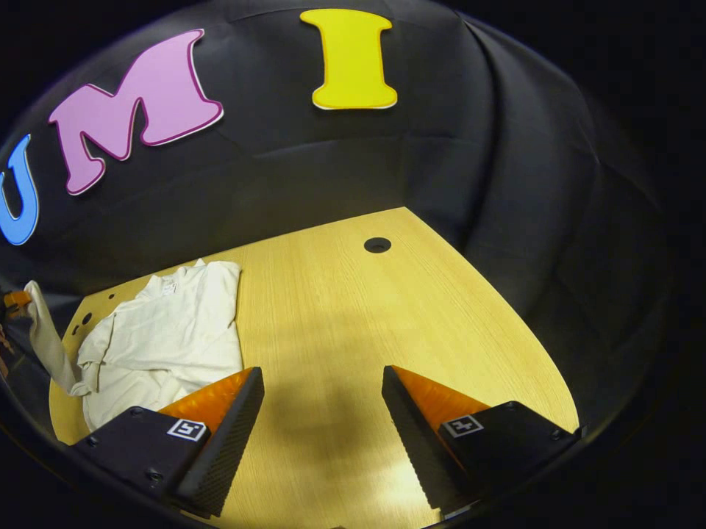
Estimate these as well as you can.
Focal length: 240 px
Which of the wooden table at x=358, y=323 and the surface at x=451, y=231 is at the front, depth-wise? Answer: The wooden table at x=358, y=323.
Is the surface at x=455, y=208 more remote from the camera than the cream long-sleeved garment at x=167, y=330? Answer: yes
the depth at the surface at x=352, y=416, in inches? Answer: About 8.7 inches.
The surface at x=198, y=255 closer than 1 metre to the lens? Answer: yes
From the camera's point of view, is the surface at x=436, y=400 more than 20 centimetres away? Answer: no
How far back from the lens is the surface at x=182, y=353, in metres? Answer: Roughly 0.273 metres.
